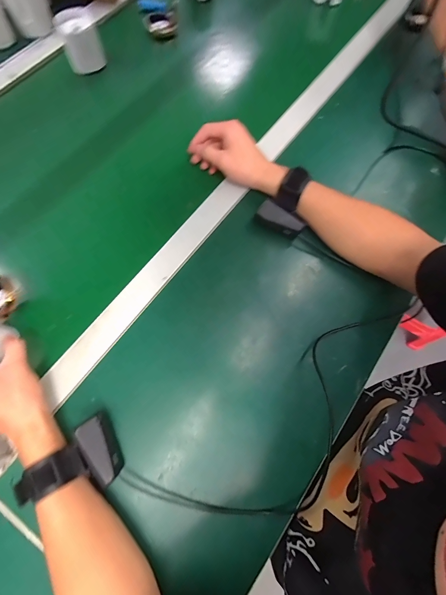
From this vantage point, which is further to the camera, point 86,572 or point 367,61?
point 367,61

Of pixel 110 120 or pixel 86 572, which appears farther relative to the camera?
pixel 110 120

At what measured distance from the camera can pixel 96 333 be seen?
0.388 m

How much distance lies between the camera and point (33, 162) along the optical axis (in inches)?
22.95

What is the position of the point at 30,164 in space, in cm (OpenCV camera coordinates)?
(-38.4, -26.5, 58.2)

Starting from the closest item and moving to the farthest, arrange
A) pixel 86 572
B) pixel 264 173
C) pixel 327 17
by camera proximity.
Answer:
1. pixel 86 572
2. pixel 264 173
3. pixel 327 17

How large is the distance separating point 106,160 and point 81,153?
0.161 ft

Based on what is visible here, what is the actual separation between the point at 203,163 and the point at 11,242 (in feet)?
1.420

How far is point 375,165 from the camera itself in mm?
488

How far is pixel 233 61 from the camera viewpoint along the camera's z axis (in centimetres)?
83.1

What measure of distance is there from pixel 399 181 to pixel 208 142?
323mm

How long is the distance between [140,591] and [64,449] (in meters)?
0.151

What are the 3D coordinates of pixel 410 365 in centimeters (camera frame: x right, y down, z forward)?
(76.9, 27.9, 119.5)

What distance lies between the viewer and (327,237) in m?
0.425

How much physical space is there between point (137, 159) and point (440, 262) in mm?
559

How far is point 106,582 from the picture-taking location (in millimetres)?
265

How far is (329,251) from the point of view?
0.432 meters

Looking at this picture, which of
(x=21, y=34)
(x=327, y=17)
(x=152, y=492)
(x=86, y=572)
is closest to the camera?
(x=86, y=572)

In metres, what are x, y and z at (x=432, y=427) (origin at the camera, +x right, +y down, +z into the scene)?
(0.177, 0.110, 0.248)

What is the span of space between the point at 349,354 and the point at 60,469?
0.369m

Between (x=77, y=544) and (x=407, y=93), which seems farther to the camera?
(x=407, y=93)

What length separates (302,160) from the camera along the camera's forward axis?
0.575m

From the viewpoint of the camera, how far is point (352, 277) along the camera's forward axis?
0.426m
